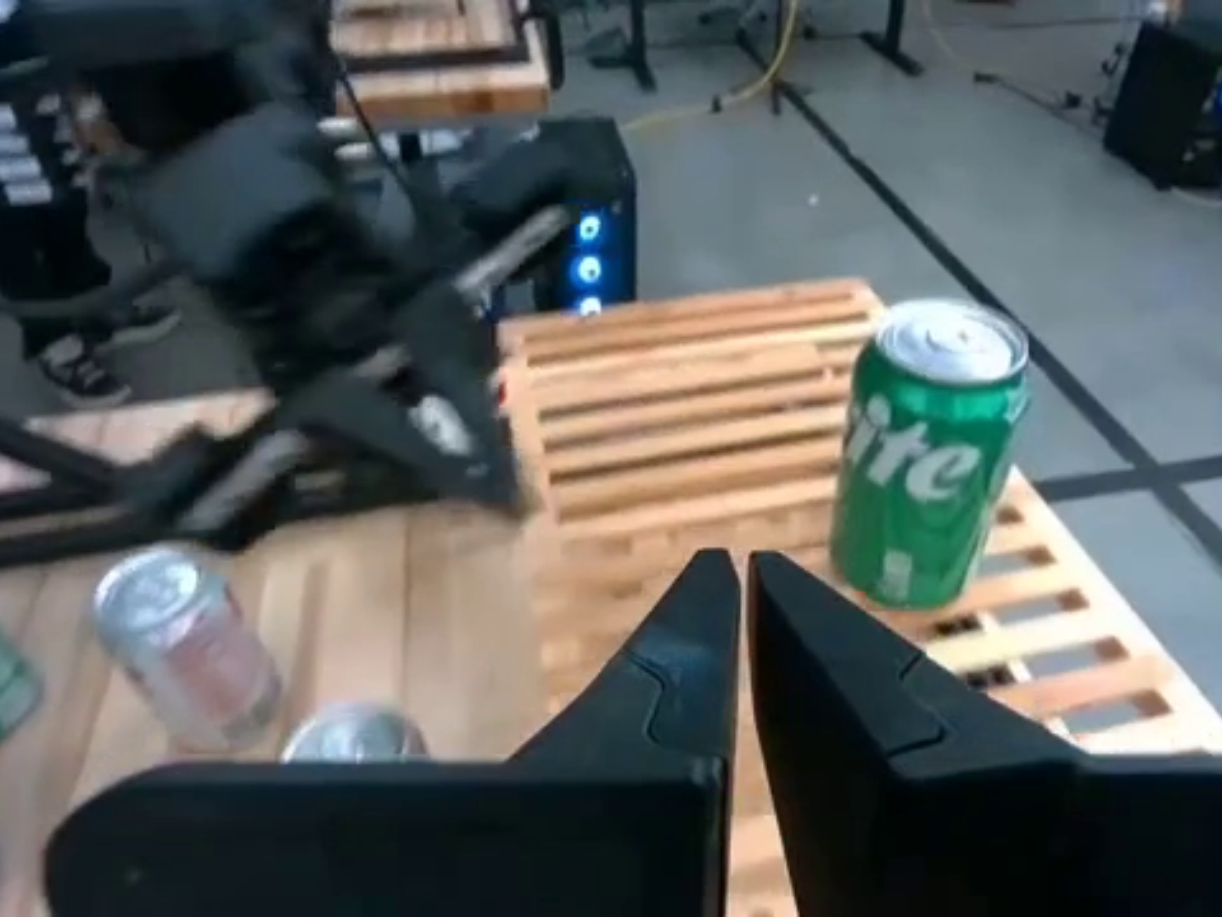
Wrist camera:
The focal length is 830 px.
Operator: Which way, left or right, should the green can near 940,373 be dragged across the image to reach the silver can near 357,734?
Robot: left
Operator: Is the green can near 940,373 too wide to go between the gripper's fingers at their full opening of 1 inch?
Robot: yes
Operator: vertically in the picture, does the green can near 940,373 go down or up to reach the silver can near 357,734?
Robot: down
